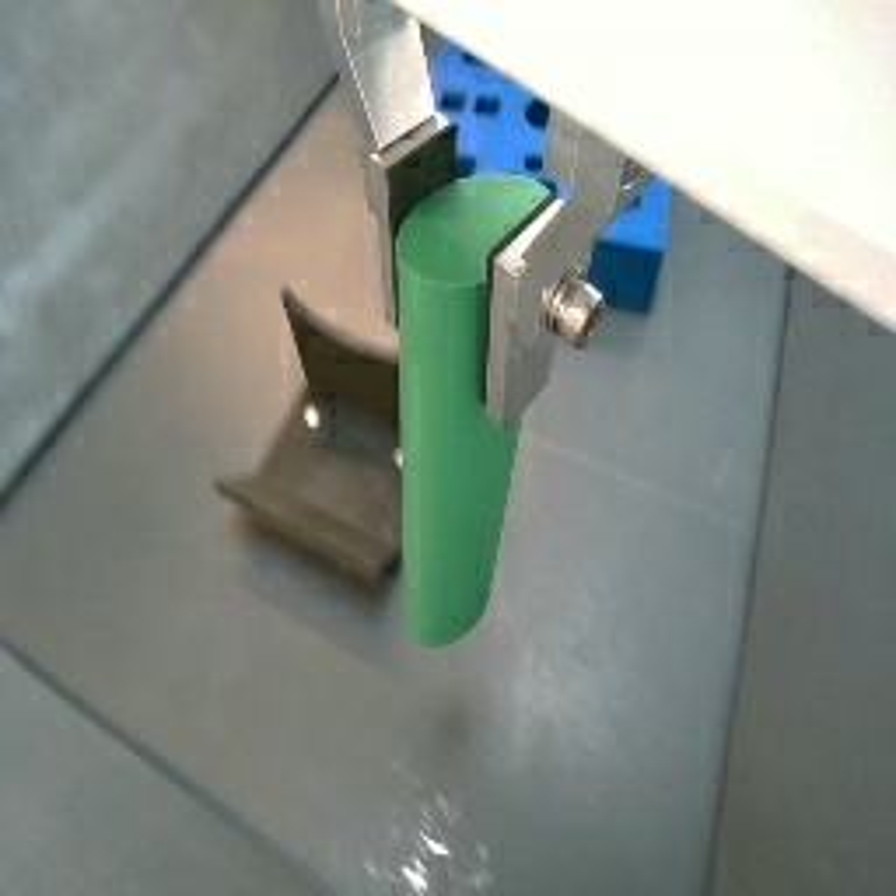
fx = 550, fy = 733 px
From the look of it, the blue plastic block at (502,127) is 18.9 inches from the camera.
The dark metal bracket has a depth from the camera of 15.1 inches.
